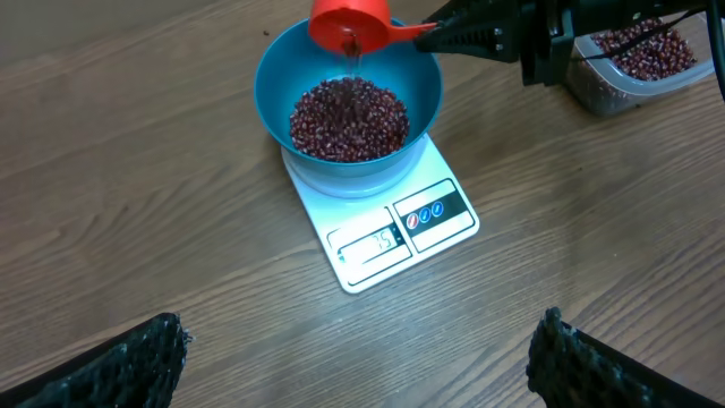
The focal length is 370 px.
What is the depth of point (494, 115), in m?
0.435
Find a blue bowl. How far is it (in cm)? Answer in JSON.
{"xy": [347, 102], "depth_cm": 38.2}
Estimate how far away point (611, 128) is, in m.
0.429
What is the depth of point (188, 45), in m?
0.473
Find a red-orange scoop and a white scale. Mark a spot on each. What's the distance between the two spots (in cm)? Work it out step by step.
Red-orange scoop: pixel (350, 23), depth ~ 27.2 cm
White scale: pixel (390, 221), depth ~ 36.4 cm
Gap across the image ~ 15.5 cm
Depth gap = 36.4 - 27.2 = 9.2 cm
Straight-line distance = sqrt(gap across the image**2 + depth gap**2) = sqrt(15.5**2 + 9.2**2) = 18.0 cm
